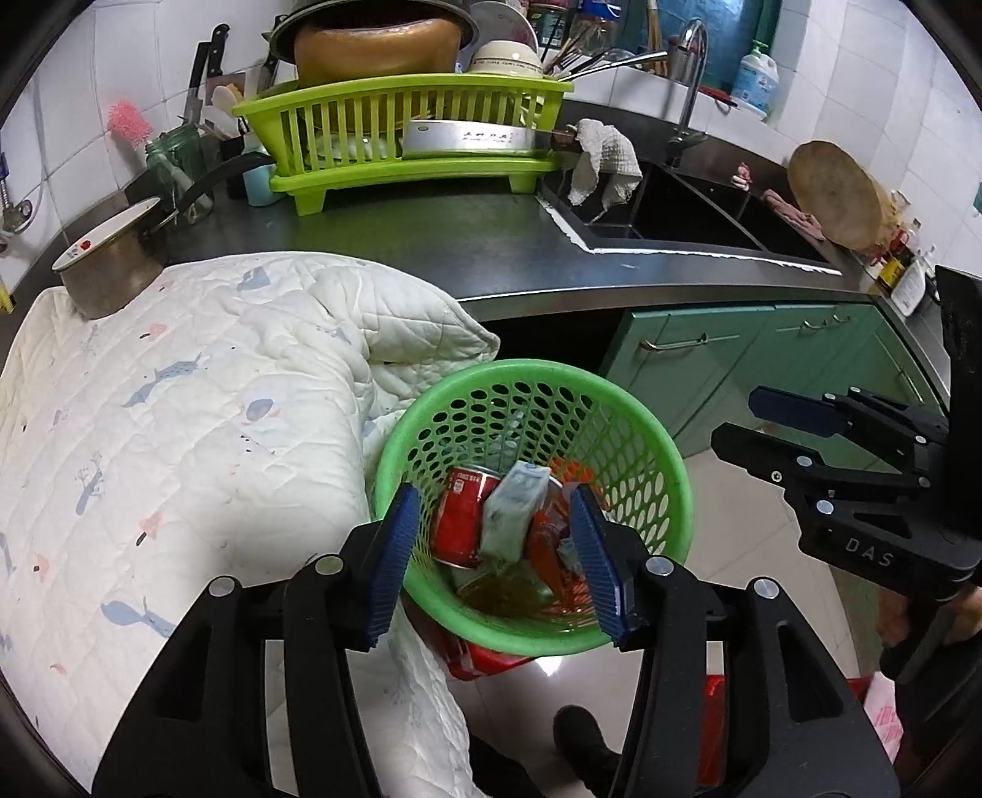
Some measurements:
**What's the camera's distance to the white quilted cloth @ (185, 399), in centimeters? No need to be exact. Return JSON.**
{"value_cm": 22}

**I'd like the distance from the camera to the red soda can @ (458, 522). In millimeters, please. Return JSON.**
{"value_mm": 383}

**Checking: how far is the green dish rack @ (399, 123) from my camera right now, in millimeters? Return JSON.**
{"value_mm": 351}

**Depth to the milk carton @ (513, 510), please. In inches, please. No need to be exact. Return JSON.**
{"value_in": 15}

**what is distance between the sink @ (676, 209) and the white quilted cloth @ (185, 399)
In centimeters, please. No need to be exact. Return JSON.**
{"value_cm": 91}

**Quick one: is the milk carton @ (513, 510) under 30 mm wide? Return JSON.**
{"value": false}

